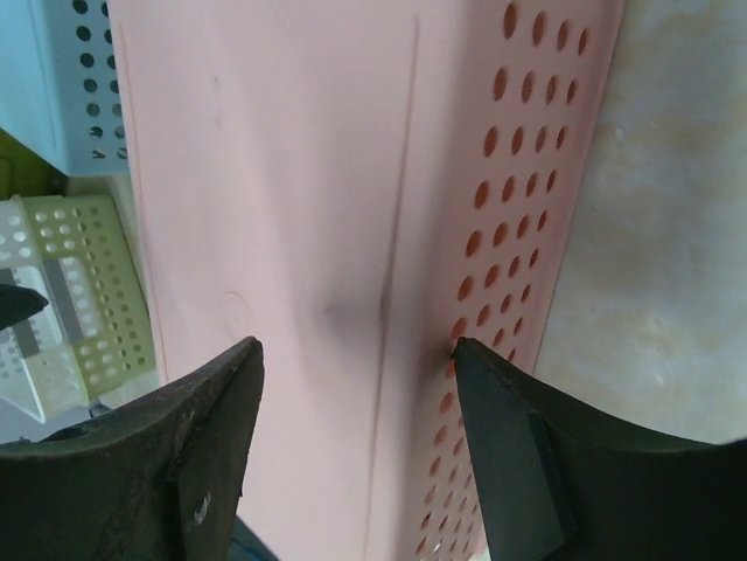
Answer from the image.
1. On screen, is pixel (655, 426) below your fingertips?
Yep
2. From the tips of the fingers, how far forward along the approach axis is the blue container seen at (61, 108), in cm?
18.8 cm
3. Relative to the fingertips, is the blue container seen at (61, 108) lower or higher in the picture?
Higher
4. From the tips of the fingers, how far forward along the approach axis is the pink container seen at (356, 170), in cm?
2.5 cm
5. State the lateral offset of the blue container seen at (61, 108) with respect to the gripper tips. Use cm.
Left: 19.2 cm
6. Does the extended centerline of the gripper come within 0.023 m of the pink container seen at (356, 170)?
Nope
